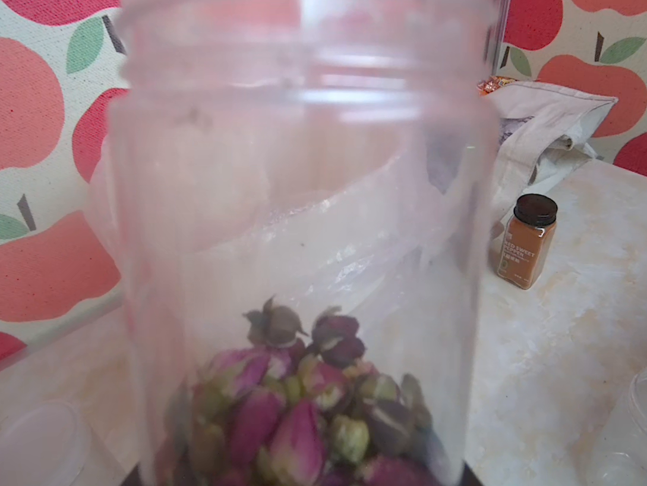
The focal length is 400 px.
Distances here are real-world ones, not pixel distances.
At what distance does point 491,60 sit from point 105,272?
0.84 metres

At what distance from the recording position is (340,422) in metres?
0.05

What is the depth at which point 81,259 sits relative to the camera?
530 mm

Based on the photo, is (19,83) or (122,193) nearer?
(122,193)

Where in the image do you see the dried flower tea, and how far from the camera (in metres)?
(294, 448), 0.052 metres

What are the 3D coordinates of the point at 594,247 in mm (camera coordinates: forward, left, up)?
(564, -364, -3)

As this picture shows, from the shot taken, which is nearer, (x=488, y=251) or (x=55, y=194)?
(x=55, y=194)

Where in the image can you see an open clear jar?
[299, 139]

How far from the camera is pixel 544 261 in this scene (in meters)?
0.51

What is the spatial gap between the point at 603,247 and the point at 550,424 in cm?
27.3

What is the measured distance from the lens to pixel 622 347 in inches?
17.97

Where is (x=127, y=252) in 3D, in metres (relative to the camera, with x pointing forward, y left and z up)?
(0.057, 0.029, -0.001)

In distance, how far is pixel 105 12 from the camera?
1.381 ft

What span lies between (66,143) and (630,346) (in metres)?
0.67

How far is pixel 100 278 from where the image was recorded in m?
0.56

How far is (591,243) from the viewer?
1.867ft

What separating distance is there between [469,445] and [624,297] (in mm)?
273

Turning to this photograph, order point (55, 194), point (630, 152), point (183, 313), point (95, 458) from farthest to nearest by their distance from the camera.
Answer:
point (630, 152) → point (55, 194) → point (95, 458) → point (183, 313)

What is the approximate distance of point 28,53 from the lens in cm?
39.4
